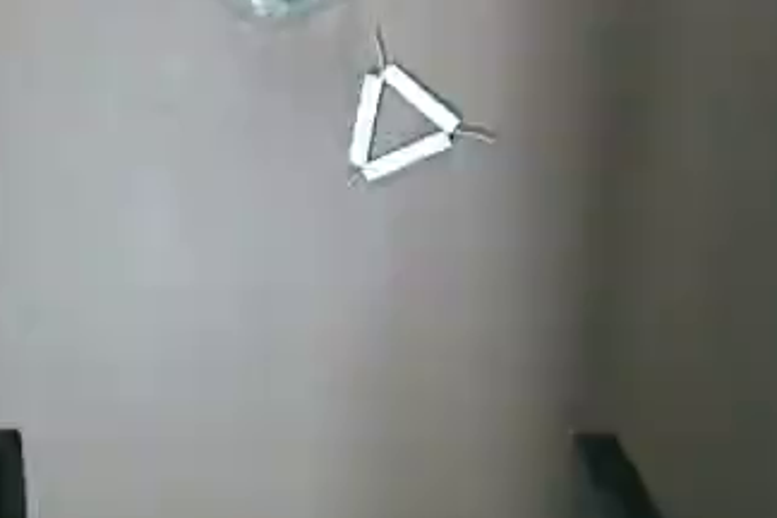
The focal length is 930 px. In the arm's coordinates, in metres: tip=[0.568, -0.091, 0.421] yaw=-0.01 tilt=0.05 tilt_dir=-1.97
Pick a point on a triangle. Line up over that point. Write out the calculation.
Triangle: at (372, 121)
Where the gripper would land: (362, 109)
Error right in the image: about 0.006 m
Error up in the image: about -0.007 m
Image right, in the arm's axes = (cos(yaw), sin(yaw)) = (cos(-0.01), sin(-0.01)) = (1.000, -0.010)
Image up, in the arm's axes = (-sin(yaw), cos(yaw)) = (0.010, 1.000)
Move = error right * image right + error up * image up = 0.006 * (1.000, -0.010) + (-0.007) * (0.010, 1.000) = (0.006, -0.007) m
Target = tip + move = (0.568, -0.091) + (0.006, -0.007) = (0.574, -0.098) m
Length of the move = sqrt(0.006^2 + (-0.007)^2) = 0.009 m
Lined up to begin with (within 0.02 m)? 0.009 < 0.02, so yes
